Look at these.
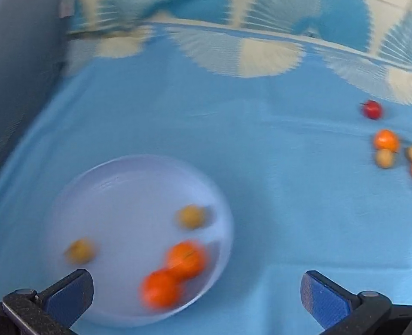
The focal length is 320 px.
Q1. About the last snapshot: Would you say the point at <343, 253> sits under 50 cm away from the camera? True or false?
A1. True

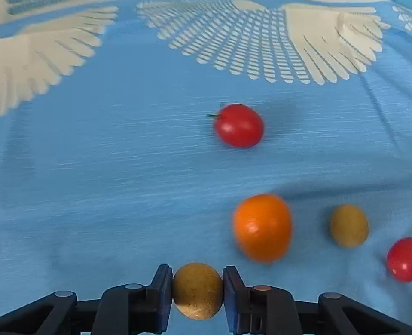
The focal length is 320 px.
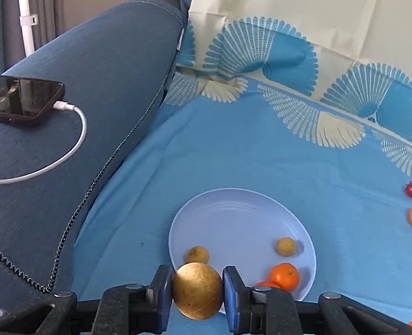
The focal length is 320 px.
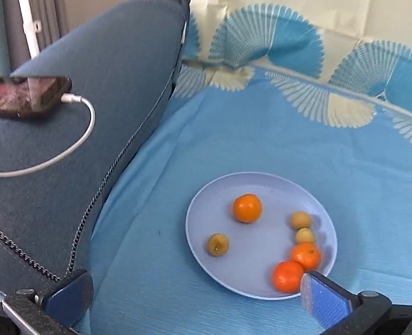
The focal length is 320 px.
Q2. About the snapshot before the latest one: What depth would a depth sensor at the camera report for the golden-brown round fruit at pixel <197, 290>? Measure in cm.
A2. 12.1 cm

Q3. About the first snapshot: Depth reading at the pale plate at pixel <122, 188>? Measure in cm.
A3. 36.5 cm

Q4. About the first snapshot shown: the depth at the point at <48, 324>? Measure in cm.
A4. 7.0 cm

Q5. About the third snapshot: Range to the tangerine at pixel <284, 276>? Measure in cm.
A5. 36.0 cm

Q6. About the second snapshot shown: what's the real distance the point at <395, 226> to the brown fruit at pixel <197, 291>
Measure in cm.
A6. 15.5 cm

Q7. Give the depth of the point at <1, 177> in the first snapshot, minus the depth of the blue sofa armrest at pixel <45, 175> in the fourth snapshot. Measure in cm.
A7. 8.2 cm

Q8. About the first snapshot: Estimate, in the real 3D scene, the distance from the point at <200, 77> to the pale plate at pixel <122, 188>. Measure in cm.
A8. 24.3 cm

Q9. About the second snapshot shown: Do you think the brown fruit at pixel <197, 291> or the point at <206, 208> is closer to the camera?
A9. The brown fruit at pixel <197, 291>

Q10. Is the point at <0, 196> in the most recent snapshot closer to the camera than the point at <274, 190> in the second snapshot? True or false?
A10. False

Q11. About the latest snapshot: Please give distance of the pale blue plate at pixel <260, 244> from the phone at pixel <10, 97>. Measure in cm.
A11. 35.0 cm

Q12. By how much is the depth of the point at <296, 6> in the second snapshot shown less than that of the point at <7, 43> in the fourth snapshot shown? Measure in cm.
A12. 39.7 cm

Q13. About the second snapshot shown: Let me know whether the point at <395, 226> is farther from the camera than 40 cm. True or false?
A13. False

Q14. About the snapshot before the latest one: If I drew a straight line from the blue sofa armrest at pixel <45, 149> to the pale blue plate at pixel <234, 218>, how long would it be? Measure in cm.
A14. 26.7 cm

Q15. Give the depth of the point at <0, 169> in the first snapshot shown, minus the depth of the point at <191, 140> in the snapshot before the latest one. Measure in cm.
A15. -18.5 cm

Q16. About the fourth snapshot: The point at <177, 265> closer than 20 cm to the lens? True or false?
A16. False

